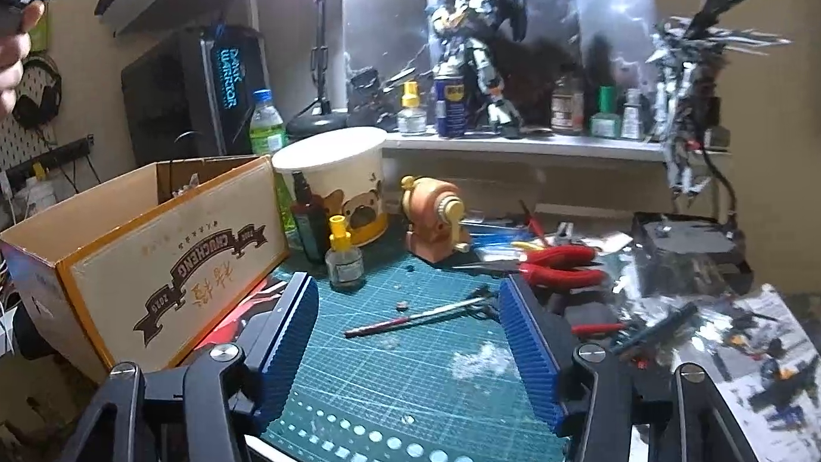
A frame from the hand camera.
**Question:** After a horizontal flip (left swapped with right), which half of the image would the part of the cardboard box located at (171, 251) be in, right or left?
**Answer:** right

**Question:** A crop window starts centred on the image; to bring it closer to the cardboard box located at (171, 251), should it slide left or right?
**Answer:** left

